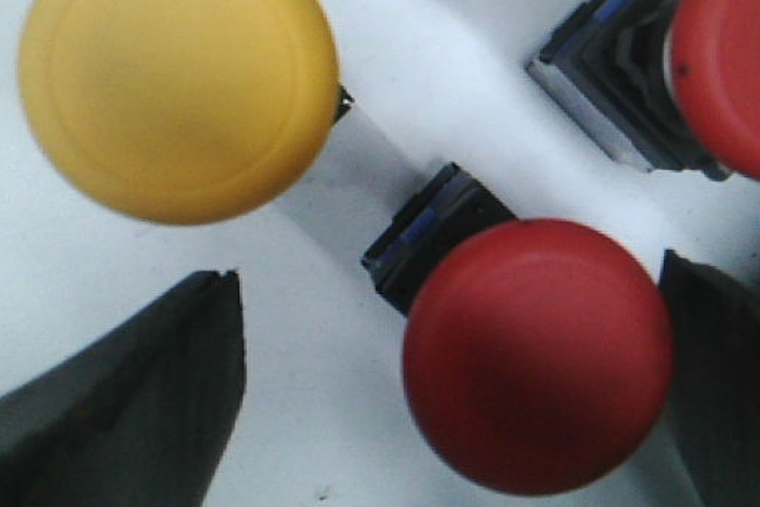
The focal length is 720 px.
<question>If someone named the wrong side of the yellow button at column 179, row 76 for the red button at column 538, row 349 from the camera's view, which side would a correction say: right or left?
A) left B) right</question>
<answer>B)</answer>
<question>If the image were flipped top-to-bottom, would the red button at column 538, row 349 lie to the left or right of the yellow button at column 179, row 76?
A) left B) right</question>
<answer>B)</answer>
